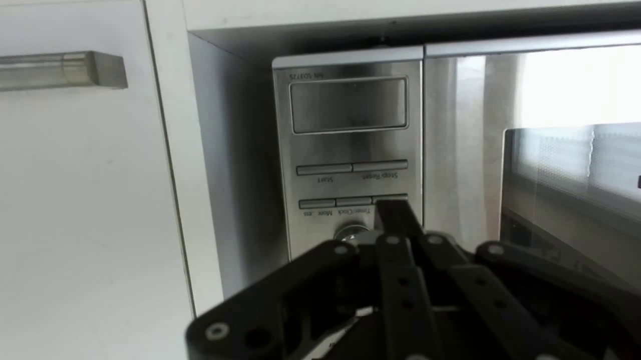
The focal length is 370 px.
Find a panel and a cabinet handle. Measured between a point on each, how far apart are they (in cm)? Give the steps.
Panel: pixel (350, 148), depth ≈ 21.9 cm
Cabinet handle: pixel (92, 70), depth ≈ 17.0 cm
Offset in the image plane ≈ 12.7 cm
Depth offset = 21.9 − 17.0 = 4.9 cm
Total distance = √(offset in the image plane² + depth offset²) = √(12.7² + 4.9²) = 13.6 cm
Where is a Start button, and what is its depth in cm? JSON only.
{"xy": [324, 170], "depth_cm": 22.2}
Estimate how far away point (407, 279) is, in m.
0.097
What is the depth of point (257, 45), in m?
0.246
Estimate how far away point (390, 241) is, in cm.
12.5
